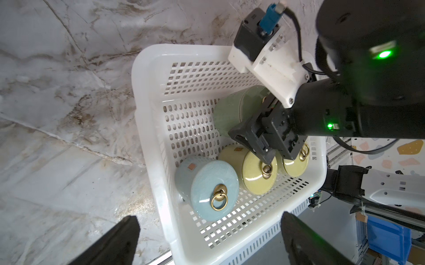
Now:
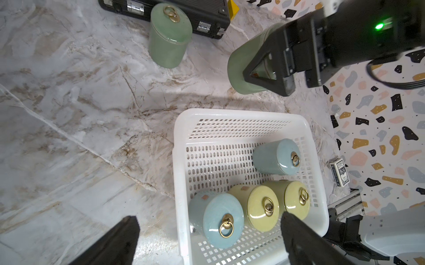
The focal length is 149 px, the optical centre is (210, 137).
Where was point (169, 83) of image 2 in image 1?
[124, 10]
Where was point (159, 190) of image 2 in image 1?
[135, 163]
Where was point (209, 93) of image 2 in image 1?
[186, 27]
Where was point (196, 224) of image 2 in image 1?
[184, 194]
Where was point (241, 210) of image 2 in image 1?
[235, 176]
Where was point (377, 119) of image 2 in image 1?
hidden
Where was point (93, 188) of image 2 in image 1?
[41, 172]
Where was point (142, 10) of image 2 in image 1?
out of view
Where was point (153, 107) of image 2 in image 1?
[105, 51]
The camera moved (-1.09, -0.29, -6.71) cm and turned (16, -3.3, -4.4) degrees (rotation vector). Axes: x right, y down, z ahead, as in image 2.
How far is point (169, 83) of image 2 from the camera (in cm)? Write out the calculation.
Match in image 1: (124, 10)
Lens distortion: small, but non-square pixels can throw off triangulation
Depth by eye ~ 34.9 cm
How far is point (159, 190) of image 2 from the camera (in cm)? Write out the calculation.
Match in image 1: (135, 163)
Lens distortion: small
Without the rotation = (135, 163) rotated by (-16, 3.3, 4.4) degrees = (136, 202)
Parallax in x = 136 - 159 = -23 px
Pixels from centre = 136 - 210 = -74 px
Depth = (focal length * move right - pixels from centre * move ahead) / parallax = (149 * (-1.09) - (-74) * (-6.71)) / (-23) = (-162.41 - 496.54) / (-23) = -658.95 / (-23) = 28.7 cm
